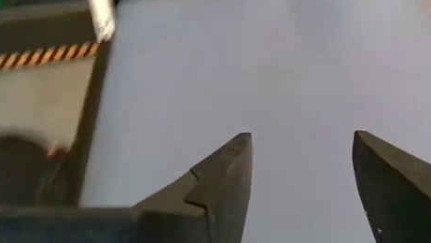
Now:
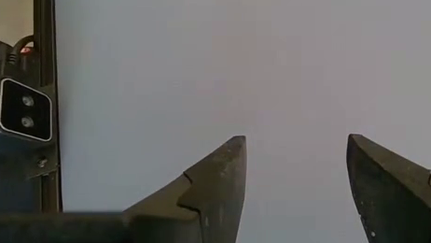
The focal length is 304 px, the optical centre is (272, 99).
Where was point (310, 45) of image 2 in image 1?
[311, 206]
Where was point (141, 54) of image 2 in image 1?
[156, 190]
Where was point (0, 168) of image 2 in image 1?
out of view
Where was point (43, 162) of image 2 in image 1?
out of view
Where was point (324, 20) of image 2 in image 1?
[326, 182]
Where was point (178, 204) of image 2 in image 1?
on the gripper
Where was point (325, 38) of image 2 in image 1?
[325, 201]
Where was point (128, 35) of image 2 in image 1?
[148, 168]
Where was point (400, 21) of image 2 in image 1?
hidden
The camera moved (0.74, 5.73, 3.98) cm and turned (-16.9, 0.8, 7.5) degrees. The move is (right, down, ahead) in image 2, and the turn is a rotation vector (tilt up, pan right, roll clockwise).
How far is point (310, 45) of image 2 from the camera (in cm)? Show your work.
In image 1: (311, 206)
Lens distortion: small
Corrected for the turn = (311, 206) rotated by (16.9, -0.8, -7.5) degrees = (312, 107)
Parallax in y = 107 - 45 = 62 px
Pixels from centre = 107 - 99 = 8 px
Depth = (focal length * move down - pixels from centre * move ahead) / parallax = (304 * 5.73 - 8 * 3.98) / 62 = (1741.92 - 31.84) / 62 = 1710.08 / 62 = 27.6 cm
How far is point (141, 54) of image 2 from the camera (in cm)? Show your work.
In image 1: (156, 190)
Lens distortion: small
Corrected for the turn = (156, 190) rotated by (16.9, -0.8, -7.5) degrees = (164, 112)
Parallax in y = 112 - 54 = 58 px
Pixels from centre = 112 - 99 = 13 px
Depth = (focal length * move down - pixels from centre * move ahead) / parallax = (304 * 5.73 - 13 * 3.98) / 58 = (1741.92 - 51.74) / 58 = 1690.18 / 58 = 29.1 cm
